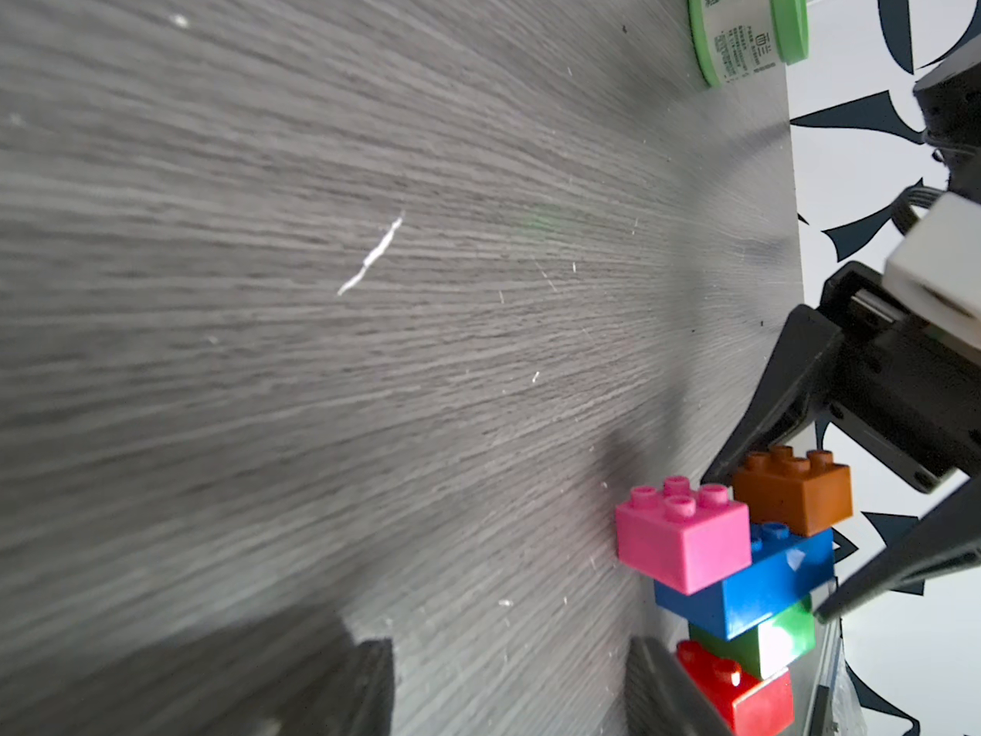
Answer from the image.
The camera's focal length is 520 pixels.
Work out how far the gripper fingertips are from the green round tub @ (747, 7). (in metres) Answer: 0.330 m
